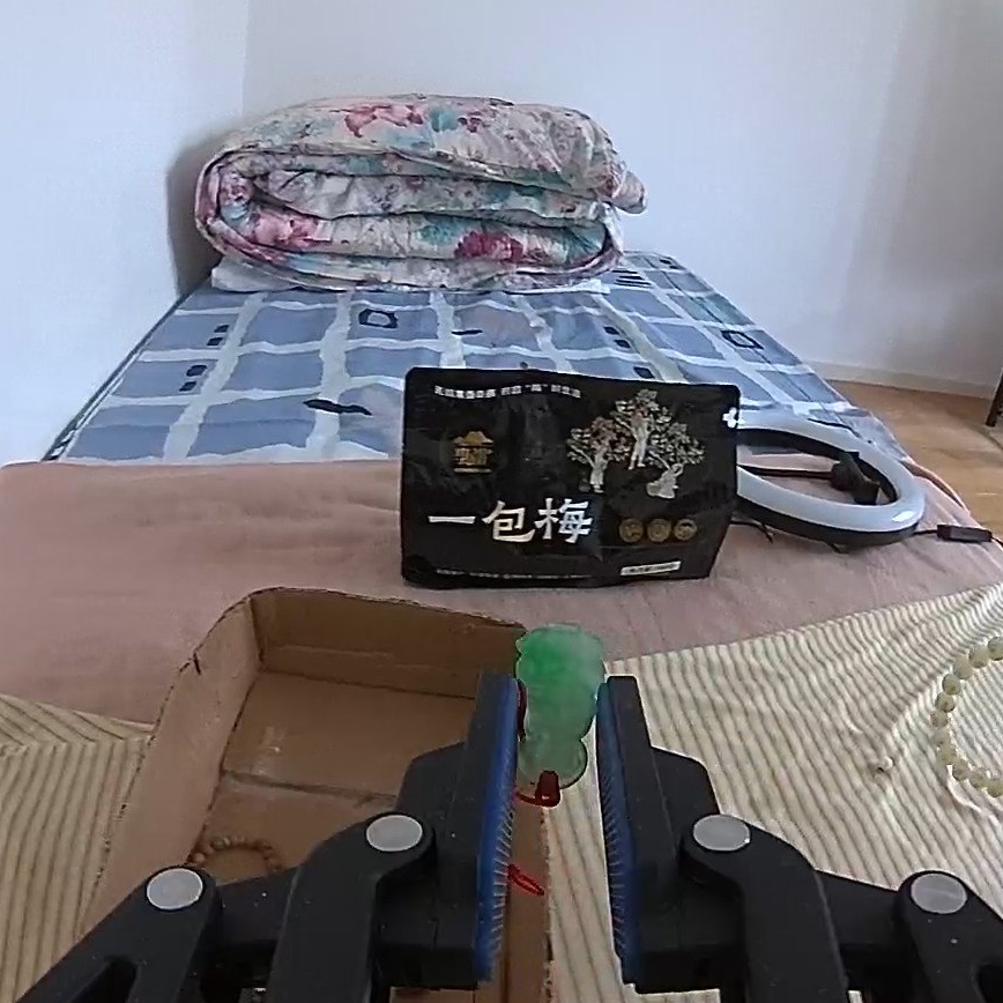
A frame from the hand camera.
Give your best guess for how wide the black snack bag seen at (x=533, y=477) is. Answer in metres. Format: JSON

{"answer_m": 0.146}

depth of the black snack bag seen at (x=533, y=477)
Answer in metres. Format: JSON

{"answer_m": 0.476}

How long do you think the black snack bag seen at (x=533, y=477) is? Answer in metres. Format: JSON

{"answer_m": 0.232}

Estimate the camera's range to the box seen at (x=289, y=733). Answer in metres. Format: JSON

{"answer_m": 0.356}

